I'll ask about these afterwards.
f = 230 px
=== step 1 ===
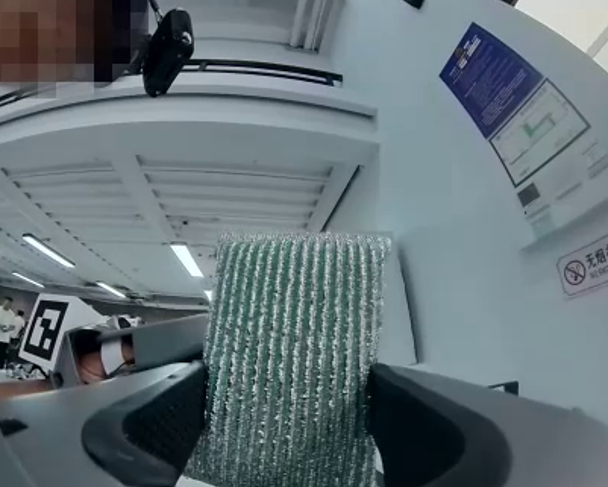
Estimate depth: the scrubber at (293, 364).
Maybe 0.08 meters.

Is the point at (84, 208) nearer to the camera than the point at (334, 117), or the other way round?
The point at (334, 117) is nearer the lens.

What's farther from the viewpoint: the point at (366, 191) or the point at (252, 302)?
I think the point at (366, 191).

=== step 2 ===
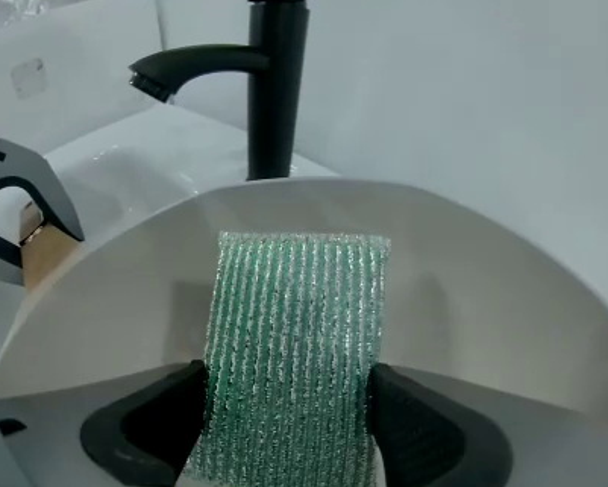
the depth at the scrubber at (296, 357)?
That's 0.08 meters.

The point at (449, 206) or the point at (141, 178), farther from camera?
The point at (141, 178), I'd say.

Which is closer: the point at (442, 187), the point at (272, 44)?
The point at (272, 44), it seems.

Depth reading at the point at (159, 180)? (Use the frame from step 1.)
Approximately 1.96 meters.

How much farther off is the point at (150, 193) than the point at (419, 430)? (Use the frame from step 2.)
That's about 0.19 meters.

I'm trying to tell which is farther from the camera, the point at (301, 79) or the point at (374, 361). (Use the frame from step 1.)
the point at (301, 79)

